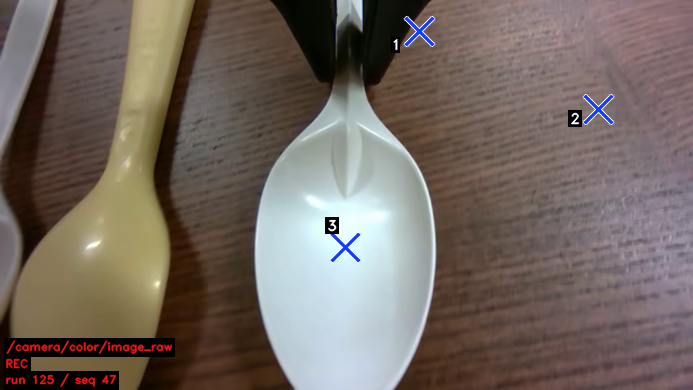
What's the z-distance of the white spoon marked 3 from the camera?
The camera is 0.076 m from the white spoon marked 3.
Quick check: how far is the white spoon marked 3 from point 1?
They're about 0.068 m apart.
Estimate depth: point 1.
0.102 m.
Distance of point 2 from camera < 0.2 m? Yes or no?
yes
